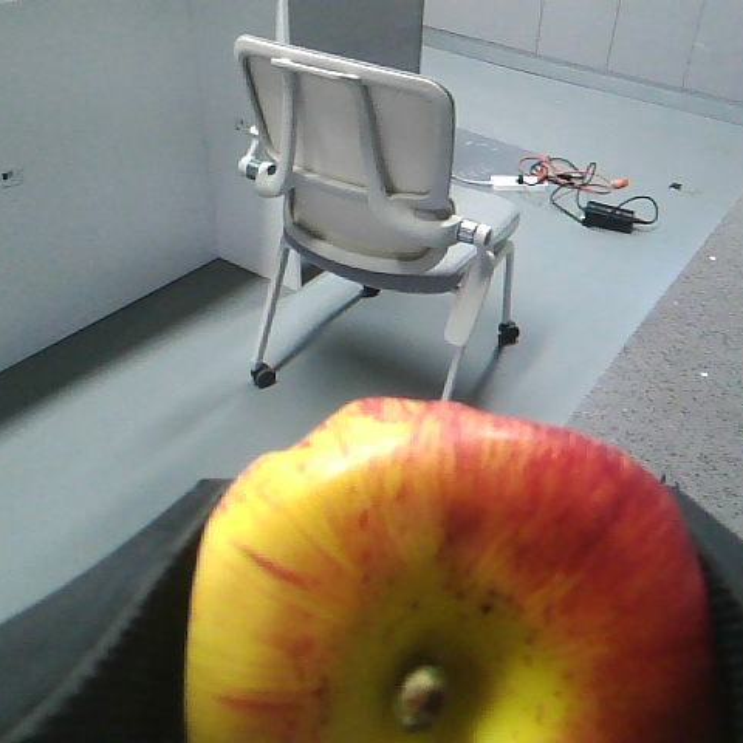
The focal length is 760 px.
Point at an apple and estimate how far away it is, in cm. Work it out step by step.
Pixel: (435, 571)
Opposite edges: (197, 570), (700, 570)
Span in the image = 700 - 197 = 503 px
Physical span ≈ 6.0 cm
Distance from the camera = focal length × physical span / span in the image = 760 × 6.0 / 503 = 9.1 cm
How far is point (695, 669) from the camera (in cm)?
8.9
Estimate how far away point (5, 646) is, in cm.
7.9
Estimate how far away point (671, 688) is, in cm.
8.7
